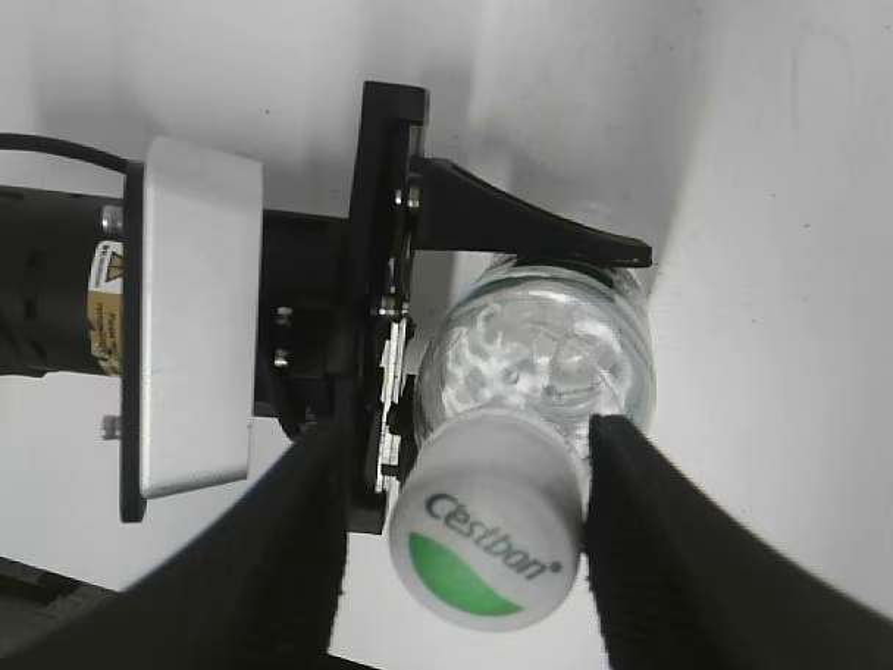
Lining up the fingers on the cap at <482, 544> means moving them 2 millimeters right and 2 millimeters down.
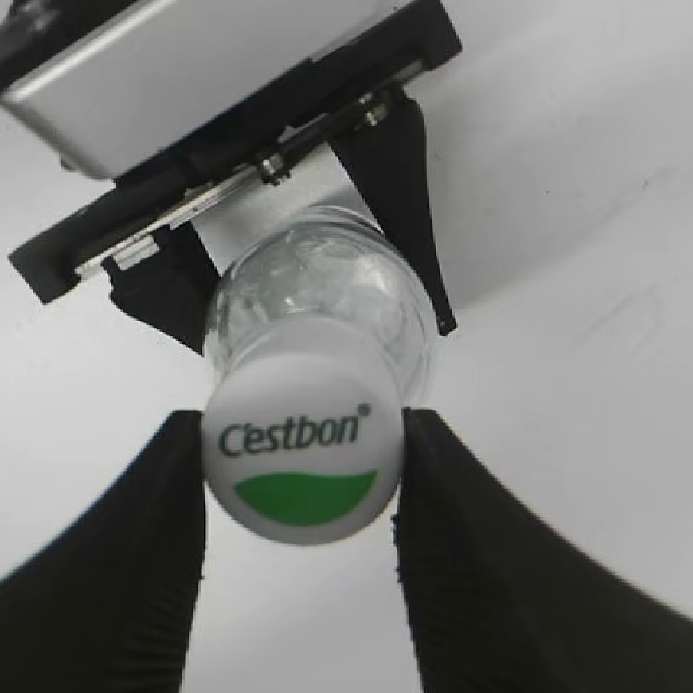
Lining up the fingers on the cap at <301, 455> means moving them 1 millimeter left and 14 millimeters up.
